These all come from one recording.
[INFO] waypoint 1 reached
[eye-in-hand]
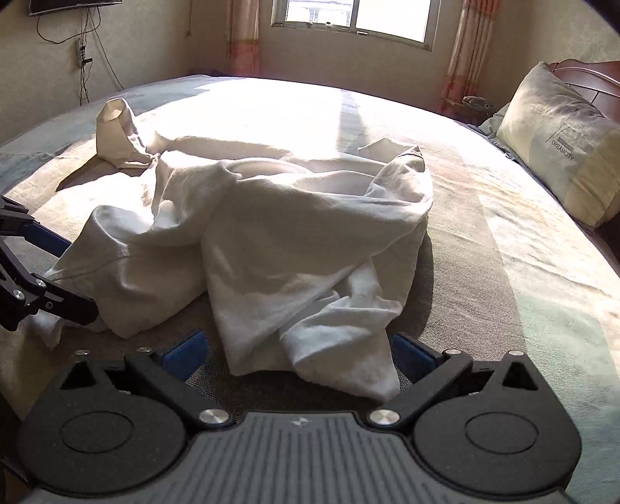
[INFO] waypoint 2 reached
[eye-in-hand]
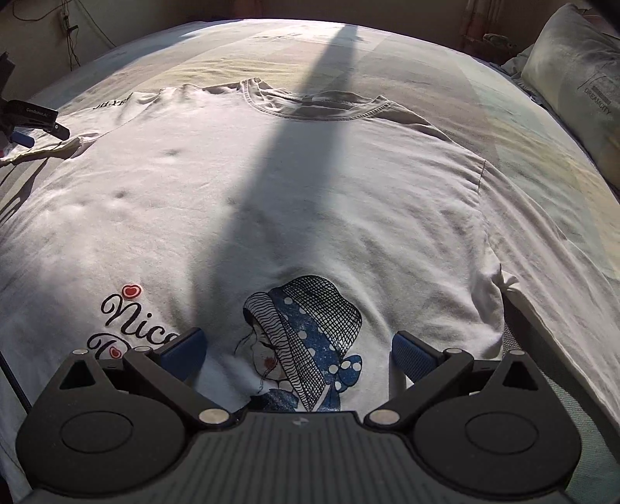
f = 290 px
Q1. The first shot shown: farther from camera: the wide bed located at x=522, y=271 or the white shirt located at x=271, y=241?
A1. The wide bed.

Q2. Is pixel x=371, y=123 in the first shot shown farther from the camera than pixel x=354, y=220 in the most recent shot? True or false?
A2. True.

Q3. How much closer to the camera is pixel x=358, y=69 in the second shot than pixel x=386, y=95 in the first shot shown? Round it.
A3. 157 cm.

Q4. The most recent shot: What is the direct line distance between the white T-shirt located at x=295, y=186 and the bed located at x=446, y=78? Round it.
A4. 50 cm.

